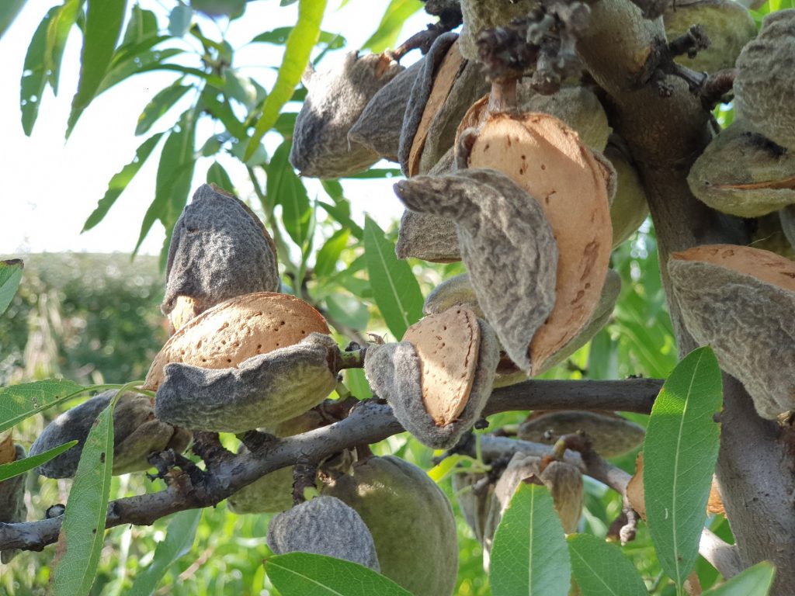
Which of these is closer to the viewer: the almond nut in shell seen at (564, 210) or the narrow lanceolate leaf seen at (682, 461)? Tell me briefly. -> The almond nut in shell, it seems.
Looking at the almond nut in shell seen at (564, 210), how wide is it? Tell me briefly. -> 22mm or so.
